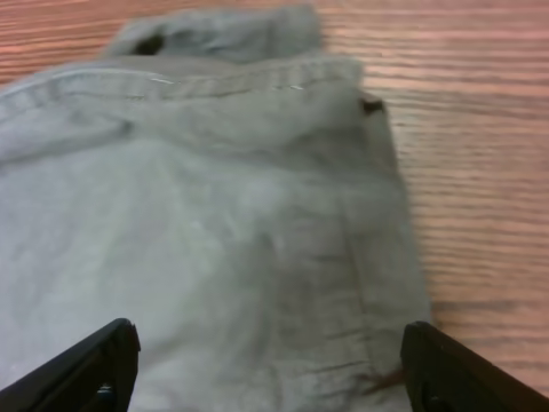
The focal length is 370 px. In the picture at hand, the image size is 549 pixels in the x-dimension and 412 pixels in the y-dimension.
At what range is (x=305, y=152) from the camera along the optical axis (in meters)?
0.174

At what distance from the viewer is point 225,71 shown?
179mm

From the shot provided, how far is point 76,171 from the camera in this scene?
20.1 cm

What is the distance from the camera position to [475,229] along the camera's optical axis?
0.166 meters

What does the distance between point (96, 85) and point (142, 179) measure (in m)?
0.052

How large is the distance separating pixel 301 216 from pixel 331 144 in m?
0.036

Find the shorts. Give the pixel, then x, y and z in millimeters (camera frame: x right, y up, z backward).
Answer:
(192, 230), at (-42, -13, -190)

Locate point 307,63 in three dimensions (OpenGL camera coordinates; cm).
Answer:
(1.5, 6.5, -16.9)

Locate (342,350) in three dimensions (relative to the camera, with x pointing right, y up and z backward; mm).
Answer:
(32, -68, -175)

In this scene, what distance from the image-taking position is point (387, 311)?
0.562 feet

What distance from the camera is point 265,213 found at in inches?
7.11

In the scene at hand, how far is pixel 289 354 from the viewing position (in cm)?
18.1

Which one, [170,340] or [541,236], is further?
[170,340]

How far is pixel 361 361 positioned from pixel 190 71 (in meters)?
0.161

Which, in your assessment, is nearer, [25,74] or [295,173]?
[295,173]

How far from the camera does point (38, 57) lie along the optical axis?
203mm

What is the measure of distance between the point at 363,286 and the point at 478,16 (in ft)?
0.428
